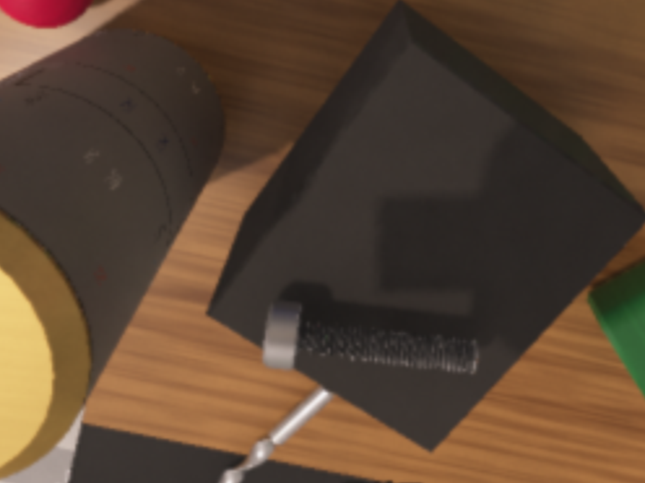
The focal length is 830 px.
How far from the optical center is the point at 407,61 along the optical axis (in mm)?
167

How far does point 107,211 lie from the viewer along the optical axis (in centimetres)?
14.0

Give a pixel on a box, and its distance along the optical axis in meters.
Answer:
[425, 224], 0.181 meters

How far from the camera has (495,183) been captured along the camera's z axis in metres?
0.18

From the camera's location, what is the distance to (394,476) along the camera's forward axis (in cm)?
29.0

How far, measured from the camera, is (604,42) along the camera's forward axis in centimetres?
22.8

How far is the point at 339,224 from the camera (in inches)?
7.16

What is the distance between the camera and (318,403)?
0.27 metres

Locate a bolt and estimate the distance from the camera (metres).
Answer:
(368, 344), 0.182 metres
